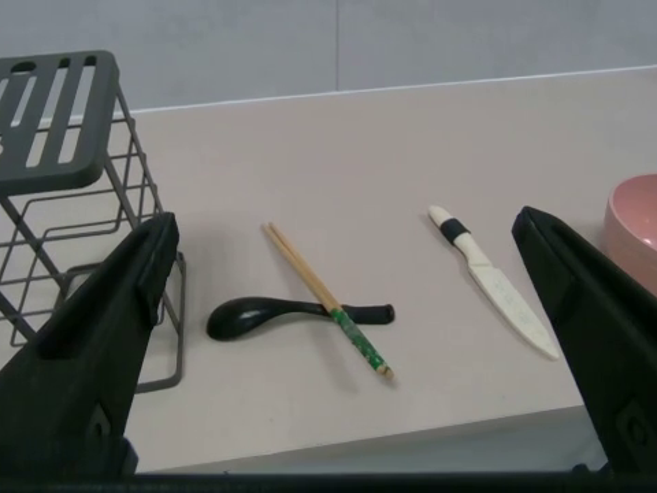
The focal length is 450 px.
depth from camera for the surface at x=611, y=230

Depth: 402 millimetres.

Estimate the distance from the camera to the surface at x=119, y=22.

About 664 millimetres from the camera.

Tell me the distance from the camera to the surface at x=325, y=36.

About 725 millimetres from the camera.

